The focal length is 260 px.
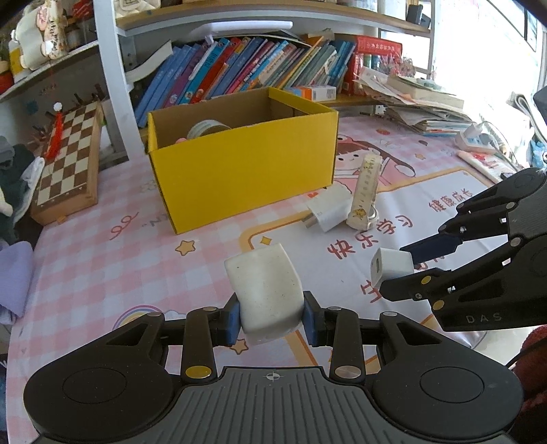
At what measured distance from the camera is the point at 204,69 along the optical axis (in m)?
0.503

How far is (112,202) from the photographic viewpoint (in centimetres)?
37.7

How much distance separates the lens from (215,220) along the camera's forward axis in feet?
1.053

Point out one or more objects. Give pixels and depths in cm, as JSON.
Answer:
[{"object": "box", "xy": [243, 171], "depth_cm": 29.3}, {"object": "mat", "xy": [103, 260], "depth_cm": 28.0}, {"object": "chessboard", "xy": [68, 161], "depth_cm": 35.3}]

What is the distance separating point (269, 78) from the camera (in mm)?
587

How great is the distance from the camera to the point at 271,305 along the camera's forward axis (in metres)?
0.130

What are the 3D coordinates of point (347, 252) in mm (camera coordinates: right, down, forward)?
(82, 19, 278)

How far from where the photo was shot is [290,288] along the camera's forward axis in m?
0.136

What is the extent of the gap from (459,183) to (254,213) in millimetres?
393

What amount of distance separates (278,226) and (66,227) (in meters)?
0.368

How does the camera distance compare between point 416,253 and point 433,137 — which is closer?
point 416,253

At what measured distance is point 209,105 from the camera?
407 mm

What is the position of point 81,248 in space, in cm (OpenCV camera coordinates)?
(-28.4, 1.9, 29.8)

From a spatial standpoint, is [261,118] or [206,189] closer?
[206,189]

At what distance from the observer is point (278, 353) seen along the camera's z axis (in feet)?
0.654

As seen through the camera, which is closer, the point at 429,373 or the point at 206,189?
the point at 429,373

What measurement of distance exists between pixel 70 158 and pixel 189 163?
323 mm

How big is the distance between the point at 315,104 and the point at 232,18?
50.0cm
